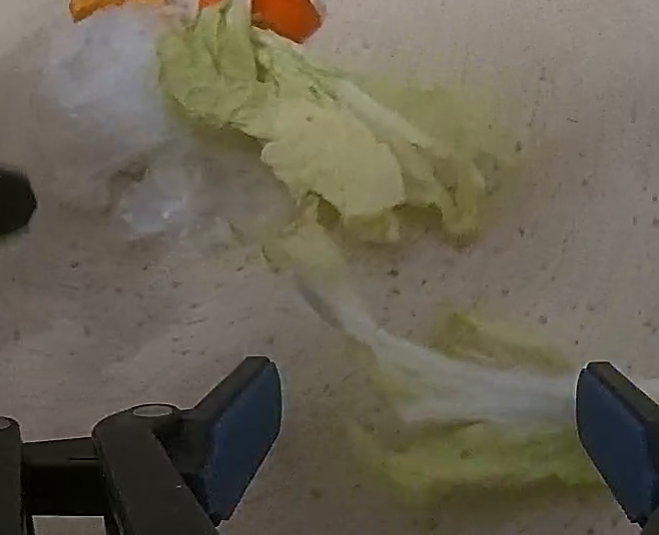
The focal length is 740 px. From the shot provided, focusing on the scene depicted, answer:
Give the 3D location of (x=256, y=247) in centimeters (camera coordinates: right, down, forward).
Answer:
(-2.0, -0.5, 20.1)

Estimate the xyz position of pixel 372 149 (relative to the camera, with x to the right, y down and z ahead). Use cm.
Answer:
(1.2, -3.2, 20.0)

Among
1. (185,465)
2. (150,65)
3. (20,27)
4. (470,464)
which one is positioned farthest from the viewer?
(20,27)

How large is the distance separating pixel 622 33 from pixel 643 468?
0.203 m

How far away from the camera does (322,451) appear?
0.539 feet

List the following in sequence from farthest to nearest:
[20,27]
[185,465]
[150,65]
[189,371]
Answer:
[20,27] > [150,65] > [189,371] > [185,465]

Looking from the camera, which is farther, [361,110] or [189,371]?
[361,110]

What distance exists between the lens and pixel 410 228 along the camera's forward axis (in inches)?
7.87

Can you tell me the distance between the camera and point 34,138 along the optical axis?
240 mm

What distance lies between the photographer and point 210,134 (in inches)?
8.10

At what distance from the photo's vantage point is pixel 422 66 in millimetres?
244

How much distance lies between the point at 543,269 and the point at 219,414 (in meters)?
0.113

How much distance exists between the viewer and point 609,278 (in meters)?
0.184

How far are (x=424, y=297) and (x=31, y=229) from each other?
119mm

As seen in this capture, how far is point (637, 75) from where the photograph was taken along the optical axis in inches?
9.14

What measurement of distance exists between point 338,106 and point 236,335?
76 millimetres

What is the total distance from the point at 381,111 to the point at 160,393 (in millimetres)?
102

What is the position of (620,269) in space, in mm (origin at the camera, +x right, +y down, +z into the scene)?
(76, 1, 185)

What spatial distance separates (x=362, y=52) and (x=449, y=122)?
62mm

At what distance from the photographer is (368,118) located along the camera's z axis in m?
0.213

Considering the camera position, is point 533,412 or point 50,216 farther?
point 50,216

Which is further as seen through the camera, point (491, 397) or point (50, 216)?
point (50, 216)

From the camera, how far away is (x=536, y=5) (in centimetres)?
26.2
